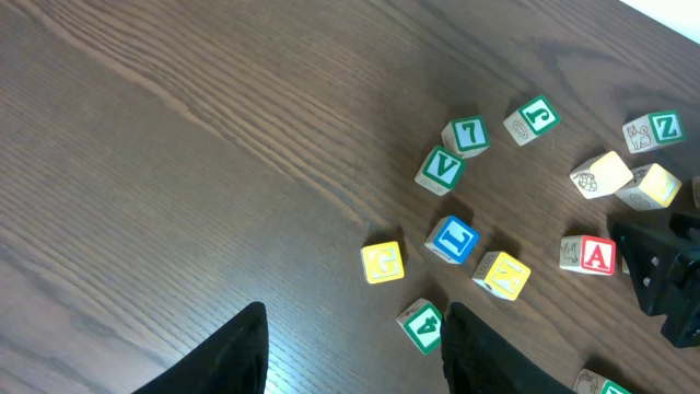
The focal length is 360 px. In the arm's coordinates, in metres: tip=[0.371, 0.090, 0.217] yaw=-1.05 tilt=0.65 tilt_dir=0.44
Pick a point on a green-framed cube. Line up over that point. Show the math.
Green-framed cube: pixel (421, 326)
Where the gripper would land: (334, 283)
Error right in the picture ≈ 0.070 m
Error up in the picture ≈ -0.031 m
Picture right, in the arm's axes = (cos(yaw), sin(yaw)) = (cos(-1.05), sin(-1.05)) = (0.498, -0.867)
Picture up, in the arm's axes = (-sin(yaw), cos(yaw)) = (0.867, 0.498)
Move = error right · picture right + error up · picture up = 0.070 · (0.498, -0.867) + (-0.031) · (0.867, 0.498) = (0.008, -0.076) m
Goal = tip + move = (0.371, 0.090) + (0.008, -0.076) = (0.379, 0.014) m
Distance to move = √(0.008² + (-0.076)²) = 0.076 m
Already lined up (within 0.02 m)? 0.076 ≥ 0.02, so no
